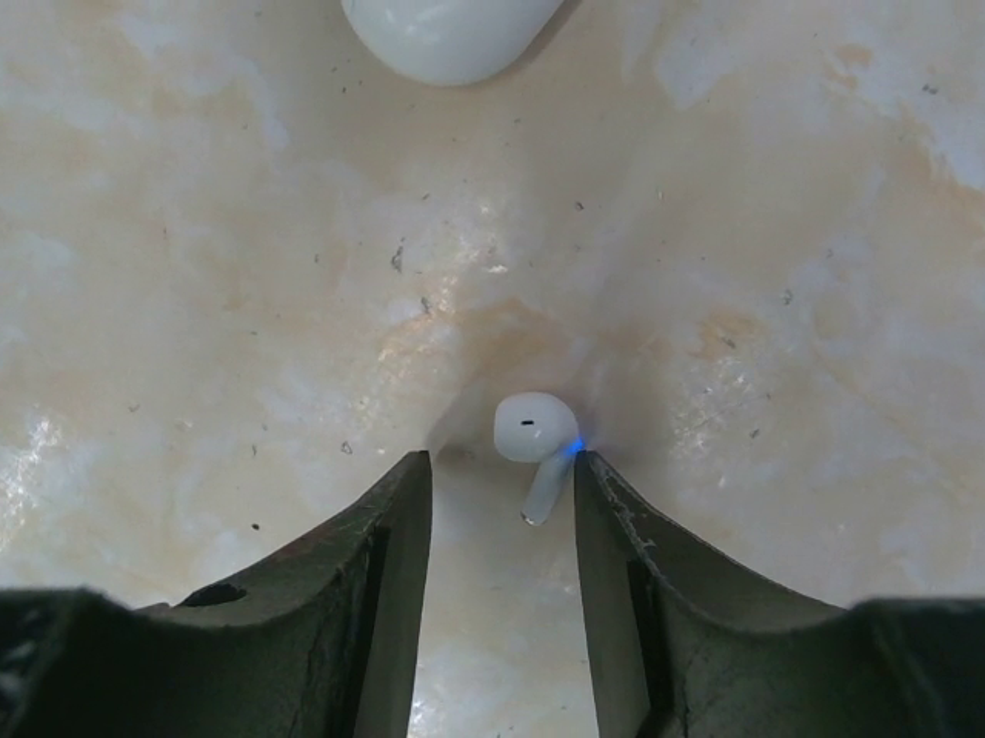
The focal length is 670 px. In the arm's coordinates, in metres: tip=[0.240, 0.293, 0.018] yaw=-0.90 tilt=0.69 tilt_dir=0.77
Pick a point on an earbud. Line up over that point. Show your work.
Earbud: at (536, 431)
Where the gripper would land: (504, 460)
Gap right in the picture ≈ 0.008 m
Gap up in the picture ≈ 0.008 m
Picture right, in the arm's axes = (cos(yaw), sin(yaw)) = (cos(-0.90), sin(-0.90)) = (0.622, -0.783)
Picture up, in the arm's axes = (-sin(yaw), cos(yaw)) = (0.783, 0.622)
Move = gap right × picture right + gap up × picture up = 0.008 × (0.622, -0.783) + 0.008 × (0.783, 0.622) = (0.011, -0.001) m
Target = tip + move = (0.240, 0.293) + (0.011, -0.001) = (0.251, 0.292) m
Length of the move = √(0.011² + (-0.001)²) = 0.011 m
Lined up to begin with (within 0.02 m)? 0.011 < 0.02, so yes
